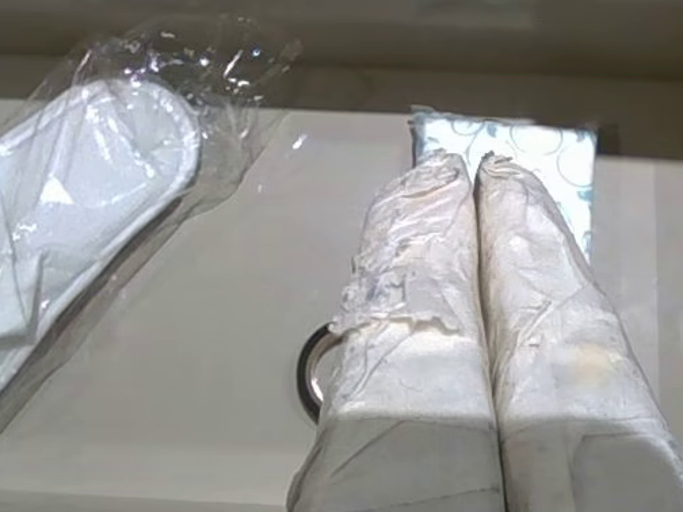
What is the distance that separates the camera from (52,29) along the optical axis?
0.530 meters

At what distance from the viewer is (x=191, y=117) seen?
0.545m

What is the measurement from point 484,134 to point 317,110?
11.1 centimetres

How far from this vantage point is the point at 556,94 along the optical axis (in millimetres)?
544

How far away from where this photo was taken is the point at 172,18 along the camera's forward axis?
1.653 feet

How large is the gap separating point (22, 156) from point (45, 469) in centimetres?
18.1

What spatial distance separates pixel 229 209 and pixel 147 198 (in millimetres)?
52

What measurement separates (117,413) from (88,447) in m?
0.025

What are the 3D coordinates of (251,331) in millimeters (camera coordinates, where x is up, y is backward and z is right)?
(-45, -532, -53)

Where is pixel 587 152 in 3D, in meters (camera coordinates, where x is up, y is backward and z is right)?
(0.061, -0.506, 0.145)

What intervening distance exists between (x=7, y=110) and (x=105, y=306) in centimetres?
14.1

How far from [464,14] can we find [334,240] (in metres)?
0.157

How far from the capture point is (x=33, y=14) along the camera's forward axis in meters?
0.510

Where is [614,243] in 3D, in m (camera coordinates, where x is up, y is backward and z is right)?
(0.008, -0.524, 0.167)

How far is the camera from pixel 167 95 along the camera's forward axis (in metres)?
0.537

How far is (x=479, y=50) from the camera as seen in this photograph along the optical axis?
518 mm

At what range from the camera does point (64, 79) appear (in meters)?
0.550

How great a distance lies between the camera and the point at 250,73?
1.790 feet
